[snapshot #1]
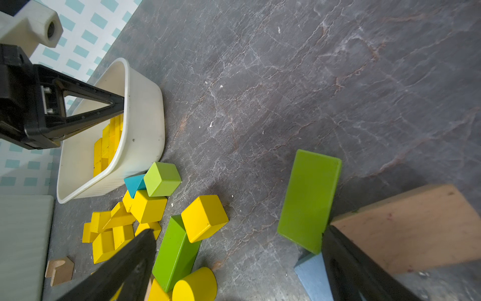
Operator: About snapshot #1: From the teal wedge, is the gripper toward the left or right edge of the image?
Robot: Right.
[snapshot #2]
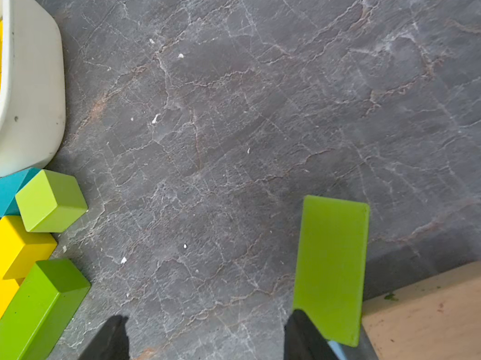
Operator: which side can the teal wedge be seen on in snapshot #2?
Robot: Left.
